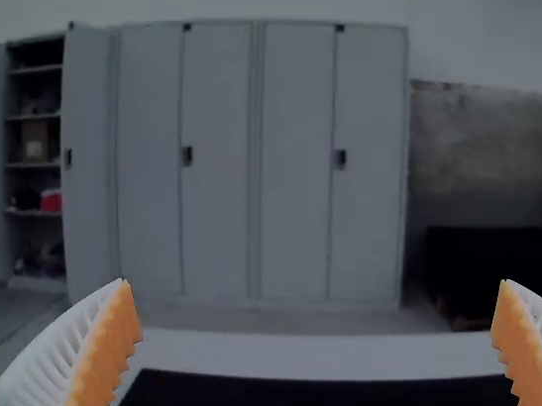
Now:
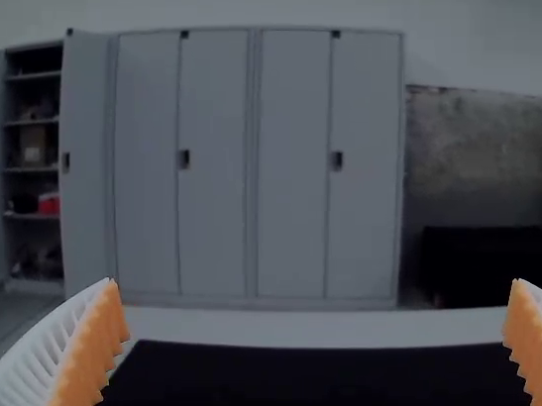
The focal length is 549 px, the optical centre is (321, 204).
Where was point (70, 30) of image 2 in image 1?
[72, 24]
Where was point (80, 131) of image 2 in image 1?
[82, 127]
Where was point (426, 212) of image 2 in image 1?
[430, 210]
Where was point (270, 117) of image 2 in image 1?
[273, 114]
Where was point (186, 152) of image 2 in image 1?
[189, 148]
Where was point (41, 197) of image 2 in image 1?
[43, 193]
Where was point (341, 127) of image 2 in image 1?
[345, 125]
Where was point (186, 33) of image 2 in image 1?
[189, 26]
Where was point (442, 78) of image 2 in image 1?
[446, 74]
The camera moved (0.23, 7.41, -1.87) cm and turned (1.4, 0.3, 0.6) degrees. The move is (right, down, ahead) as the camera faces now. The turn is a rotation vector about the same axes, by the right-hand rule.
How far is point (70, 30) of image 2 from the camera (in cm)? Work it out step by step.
Match in image 1: (72, 24)
Lens distortion: too large to triangulate
Depth by eye ≈ 295.3 cm
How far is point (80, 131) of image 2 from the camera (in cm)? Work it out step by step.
Match in image 1: (82, 127)
Lens distortion: too large to triangulate
Depth by eye ≈ 320.2 cm
